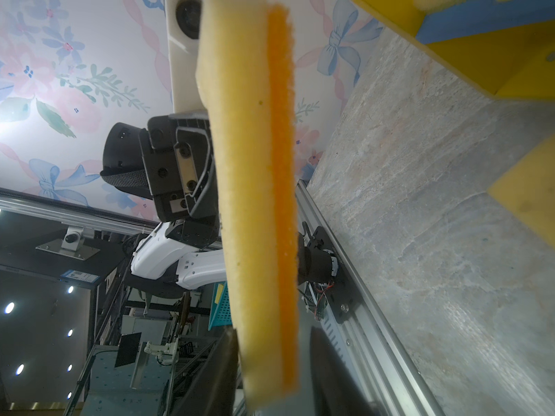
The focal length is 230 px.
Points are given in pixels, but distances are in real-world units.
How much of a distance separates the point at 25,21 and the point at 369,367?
0.821 m

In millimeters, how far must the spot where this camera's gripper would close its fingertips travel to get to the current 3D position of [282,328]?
23

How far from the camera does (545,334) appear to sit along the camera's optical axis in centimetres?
20.4

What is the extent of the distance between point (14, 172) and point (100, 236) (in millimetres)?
248

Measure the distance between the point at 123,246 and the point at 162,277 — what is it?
14.81 inches

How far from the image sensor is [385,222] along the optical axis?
386 mm

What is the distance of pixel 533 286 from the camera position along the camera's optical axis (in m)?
0.218

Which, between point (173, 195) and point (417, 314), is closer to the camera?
point (173, 195)

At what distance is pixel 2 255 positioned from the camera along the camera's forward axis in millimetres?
530

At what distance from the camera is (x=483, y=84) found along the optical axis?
0.263 m

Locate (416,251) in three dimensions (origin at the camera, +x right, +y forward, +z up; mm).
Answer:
(193, 326, -57)

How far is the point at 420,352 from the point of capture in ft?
0.957

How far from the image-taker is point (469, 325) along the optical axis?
0.253m

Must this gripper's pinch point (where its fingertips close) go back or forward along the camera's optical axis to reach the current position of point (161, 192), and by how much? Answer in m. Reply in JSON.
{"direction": "forward", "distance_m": 0.073}

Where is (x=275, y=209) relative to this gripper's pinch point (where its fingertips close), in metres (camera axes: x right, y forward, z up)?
(0.002, -0.031, 0.050)

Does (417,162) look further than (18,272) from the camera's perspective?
No

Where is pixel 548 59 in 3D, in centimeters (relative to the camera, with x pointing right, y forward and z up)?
(26.6, 23.5, 13.6)

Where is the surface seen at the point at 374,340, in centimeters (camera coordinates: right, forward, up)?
(14.5, 35.4, -18.8)

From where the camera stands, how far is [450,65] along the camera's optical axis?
0.247 meters

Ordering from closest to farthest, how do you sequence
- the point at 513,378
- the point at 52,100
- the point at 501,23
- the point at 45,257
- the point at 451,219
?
the point at 501,23 < the point at 513,378 < the point at 451,219 < the point at 52,100 < the point at 45,257

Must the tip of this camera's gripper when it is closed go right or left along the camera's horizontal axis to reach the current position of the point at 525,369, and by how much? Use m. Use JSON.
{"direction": "right", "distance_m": 0.222}

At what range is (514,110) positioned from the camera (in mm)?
261

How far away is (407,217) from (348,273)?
14.2 cm

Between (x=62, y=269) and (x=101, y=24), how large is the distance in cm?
52.2

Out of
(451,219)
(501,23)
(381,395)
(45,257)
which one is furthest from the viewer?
(45,257)

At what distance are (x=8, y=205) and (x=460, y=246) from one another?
37.75 inches

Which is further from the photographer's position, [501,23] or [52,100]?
[52,100]
